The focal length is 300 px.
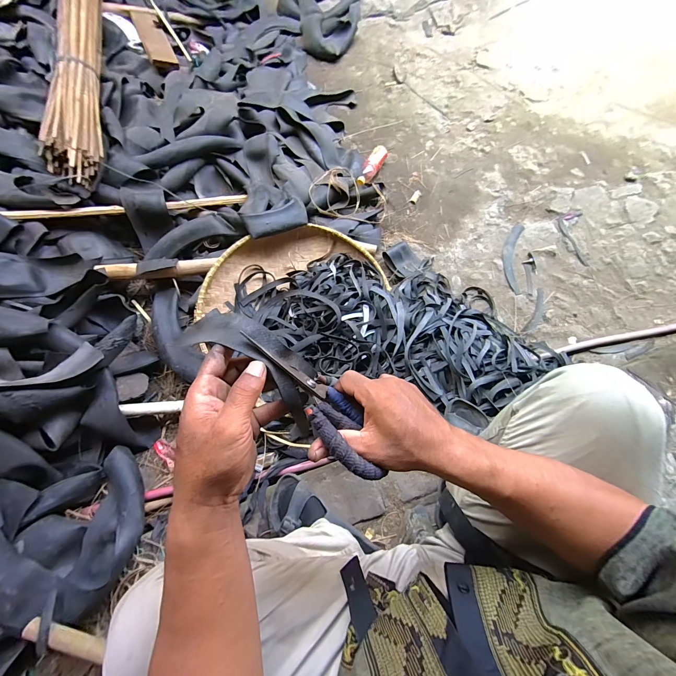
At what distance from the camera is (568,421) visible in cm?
33.5

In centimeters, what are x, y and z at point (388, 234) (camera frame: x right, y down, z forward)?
(17.8, -36.2, 104.7)

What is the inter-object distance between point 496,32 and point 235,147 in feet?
4.025

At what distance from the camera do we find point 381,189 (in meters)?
1.050

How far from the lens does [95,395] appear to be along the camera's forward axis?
702mm

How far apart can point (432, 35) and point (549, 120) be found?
0.641 m

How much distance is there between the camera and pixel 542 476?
285mm

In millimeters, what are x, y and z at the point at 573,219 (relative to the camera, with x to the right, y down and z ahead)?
(769, -389, 981)

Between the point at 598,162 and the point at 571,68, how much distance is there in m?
0.423

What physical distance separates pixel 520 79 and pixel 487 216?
0.628m

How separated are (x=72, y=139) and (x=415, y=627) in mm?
1204

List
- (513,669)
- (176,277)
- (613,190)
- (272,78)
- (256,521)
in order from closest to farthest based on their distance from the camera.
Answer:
1. (513,669)
2. (256,521)
3. (176,277)
4. (613,190)
5. (272,78)

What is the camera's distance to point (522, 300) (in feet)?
3.019

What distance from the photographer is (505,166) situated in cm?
109.4

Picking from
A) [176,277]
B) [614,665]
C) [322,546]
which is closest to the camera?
[614,665]

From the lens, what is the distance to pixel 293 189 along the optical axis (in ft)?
3.174

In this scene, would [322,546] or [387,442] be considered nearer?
[387,442]

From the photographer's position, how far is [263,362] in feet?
0.942

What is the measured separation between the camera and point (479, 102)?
3.888 feet

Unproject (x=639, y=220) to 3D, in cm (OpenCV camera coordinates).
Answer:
(98.0, -38.1, 97.5)

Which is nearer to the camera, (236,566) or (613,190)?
(236,566)

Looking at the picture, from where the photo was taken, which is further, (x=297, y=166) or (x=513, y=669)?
(x=297, y=166)

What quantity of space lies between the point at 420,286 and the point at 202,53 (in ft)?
4.030
